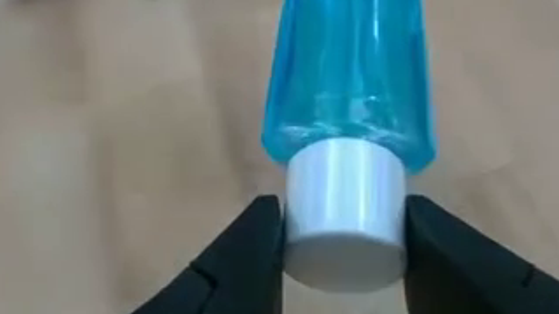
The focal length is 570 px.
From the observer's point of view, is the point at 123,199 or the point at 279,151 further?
the point at 123,199

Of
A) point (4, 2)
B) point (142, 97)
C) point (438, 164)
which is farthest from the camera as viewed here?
point (4, 2)

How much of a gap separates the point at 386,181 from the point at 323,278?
0.020 m

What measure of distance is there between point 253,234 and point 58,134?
15.9 centimetres

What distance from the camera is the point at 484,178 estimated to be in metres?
0.183

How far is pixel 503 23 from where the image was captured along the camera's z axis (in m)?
0.211

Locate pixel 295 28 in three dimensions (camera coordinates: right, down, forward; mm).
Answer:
(3, -28, 122)

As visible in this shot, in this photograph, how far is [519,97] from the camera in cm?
19.5

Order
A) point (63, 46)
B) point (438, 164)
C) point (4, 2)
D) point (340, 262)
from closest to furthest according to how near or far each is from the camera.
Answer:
point (340, 262), point (438, 164), point (63, 46), point (4, 2)

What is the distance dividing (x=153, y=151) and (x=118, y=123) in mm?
21

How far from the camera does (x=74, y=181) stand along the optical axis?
0.694ft

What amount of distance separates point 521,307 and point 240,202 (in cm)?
13.6

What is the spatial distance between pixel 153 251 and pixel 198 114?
2.13 inches

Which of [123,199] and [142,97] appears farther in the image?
[142,97]

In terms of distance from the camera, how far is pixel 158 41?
0.238 m

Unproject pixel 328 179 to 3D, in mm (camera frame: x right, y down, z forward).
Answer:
(8, 4, 97)

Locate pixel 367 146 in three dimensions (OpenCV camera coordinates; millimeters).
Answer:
(16, -2, 101)

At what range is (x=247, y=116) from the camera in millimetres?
211

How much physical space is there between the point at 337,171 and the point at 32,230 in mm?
147

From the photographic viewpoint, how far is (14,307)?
0.629 ft

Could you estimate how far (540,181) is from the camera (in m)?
0.179

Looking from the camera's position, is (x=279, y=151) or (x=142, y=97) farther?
(x=142, y=97)

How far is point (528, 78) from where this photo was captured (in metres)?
0.198
